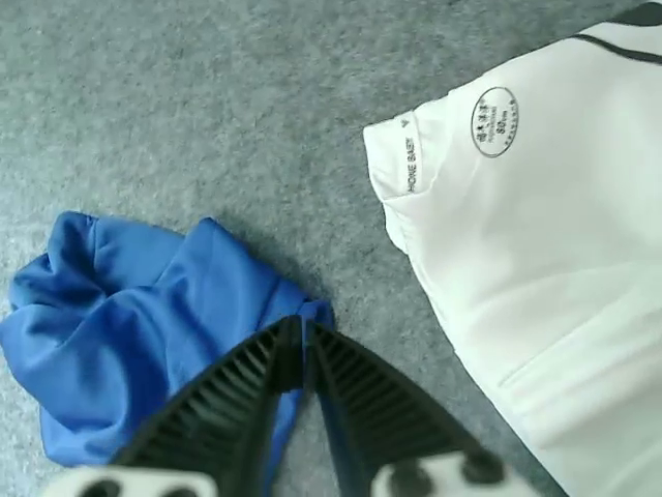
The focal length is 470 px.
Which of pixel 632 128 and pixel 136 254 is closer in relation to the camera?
pixel 632 128

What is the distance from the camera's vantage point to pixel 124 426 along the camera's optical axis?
8.78 inches

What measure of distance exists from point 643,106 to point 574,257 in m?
0.08

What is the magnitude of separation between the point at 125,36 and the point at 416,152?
0.787 ft

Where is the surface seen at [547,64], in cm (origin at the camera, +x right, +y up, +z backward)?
(10.2, 8.6, -21.8)

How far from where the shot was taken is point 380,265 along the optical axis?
0.846ft

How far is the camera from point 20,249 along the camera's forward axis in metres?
0.34

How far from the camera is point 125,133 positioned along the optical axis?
321 mm

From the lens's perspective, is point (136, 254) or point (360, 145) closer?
point (360, 145)

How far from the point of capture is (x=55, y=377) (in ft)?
0.75

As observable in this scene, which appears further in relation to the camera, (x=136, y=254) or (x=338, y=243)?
(x=136, y=254)

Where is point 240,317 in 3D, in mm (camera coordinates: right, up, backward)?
(-46, -35, -241)

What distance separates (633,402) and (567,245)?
0.07 metres

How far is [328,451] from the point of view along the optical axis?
253 millimetres

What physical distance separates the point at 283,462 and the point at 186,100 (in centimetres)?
23.2

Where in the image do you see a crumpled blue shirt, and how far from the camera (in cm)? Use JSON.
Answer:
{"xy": [134, 320], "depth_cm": 26.4}

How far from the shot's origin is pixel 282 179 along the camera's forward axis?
0.28 m

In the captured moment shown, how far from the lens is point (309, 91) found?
0.28 meters
